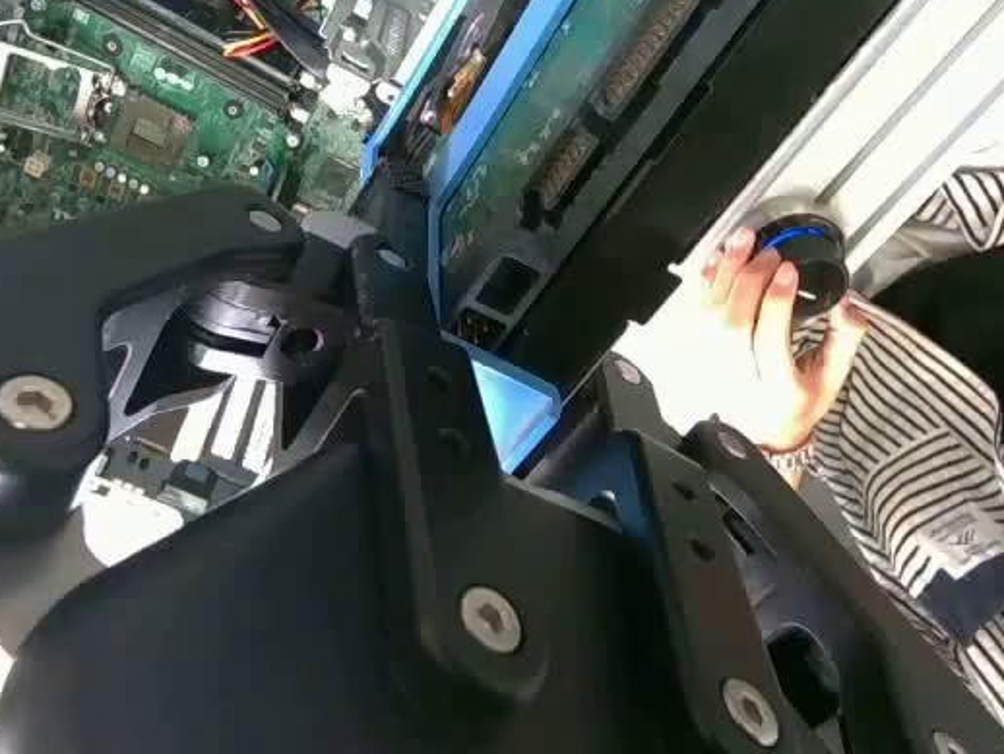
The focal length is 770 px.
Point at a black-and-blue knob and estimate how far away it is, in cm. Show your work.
Pixel: (803, 260)
Edges: (782, 214), (837, 304)
Size in pixels = √((837 − 782)² + (304 − 214)²) = 105 px
True size ≈ 6.4 cm
Distance from the camera = focal length × true size ÷ size in pixels = 770 × 6.4 ÷ 105 = 46.9 cm
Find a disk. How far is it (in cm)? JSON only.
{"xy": [615, 76], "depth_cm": 10.8}
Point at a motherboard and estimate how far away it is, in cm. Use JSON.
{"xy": [128, 117], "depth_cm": 45.7}
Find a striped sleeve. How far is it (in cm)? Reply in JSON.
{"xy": [942, 464], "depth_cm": 70.8}
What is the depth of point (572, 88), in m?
0.115
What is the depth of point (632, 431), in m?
0.103
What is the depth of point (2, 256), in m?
0.079
